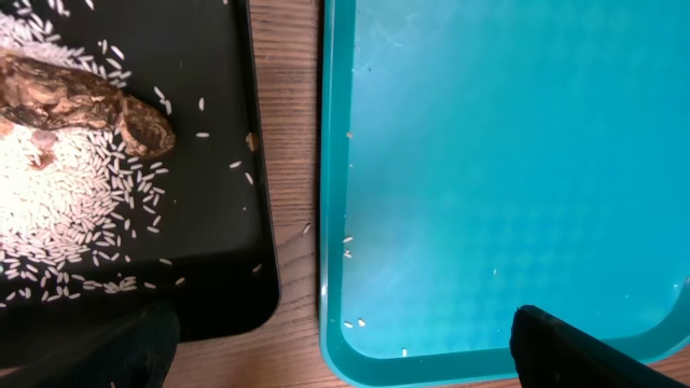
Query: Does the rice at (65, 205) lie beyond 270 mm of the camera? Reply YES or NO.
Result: NO
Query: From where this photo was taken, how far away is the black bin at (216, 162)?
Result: I'd estimate 188 mm.
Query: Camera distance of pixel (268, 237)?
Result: It's about 202 mm away.
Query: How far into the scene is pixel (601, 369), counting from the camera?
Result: Pixel (601, 369) sits about 64 mm away.
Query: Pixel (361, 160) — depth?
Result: The depth is 200 mm.
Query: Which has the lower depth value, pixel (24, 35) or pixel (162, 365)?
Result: Pixel (162, 365).
